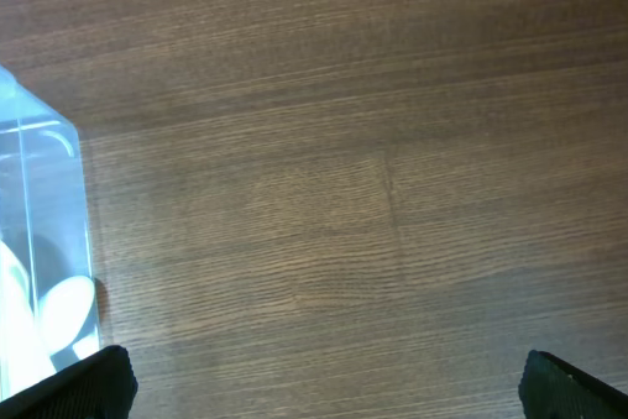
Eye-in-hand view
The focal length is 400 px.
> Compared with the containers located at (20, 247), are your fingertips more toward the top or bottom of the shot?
Bottom
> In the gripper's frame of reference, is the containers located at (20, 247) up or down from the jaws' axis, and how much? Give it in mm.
Down: 59 mm
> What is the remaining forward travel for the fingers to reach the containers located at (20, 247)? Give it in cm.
16.7 cm
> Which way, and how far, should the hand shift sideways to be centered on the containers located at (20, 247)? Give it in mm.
Left: 211 mm
